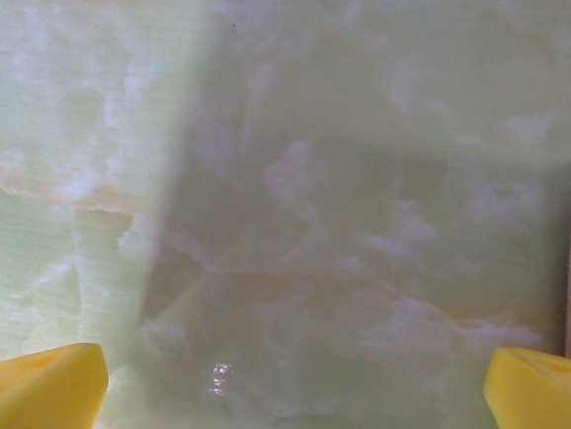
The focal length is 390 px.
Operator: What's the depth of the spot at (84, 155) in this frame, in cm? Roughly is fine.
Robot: 10cm from the camera.
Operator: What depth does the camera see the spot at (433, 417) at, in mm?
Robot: 94mm or so.
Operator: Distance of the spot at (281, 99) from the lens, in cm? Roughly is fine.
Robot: Depth: 9cm.
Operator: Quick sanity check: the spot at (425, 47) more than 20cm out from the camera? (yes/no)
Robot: no
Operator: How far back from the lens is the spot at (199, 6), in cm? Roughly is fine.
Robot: About 9cm from the camera.
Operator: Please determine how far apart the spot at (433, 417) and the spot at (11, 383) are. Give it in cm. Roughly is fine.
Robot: My estimate is 9cm.
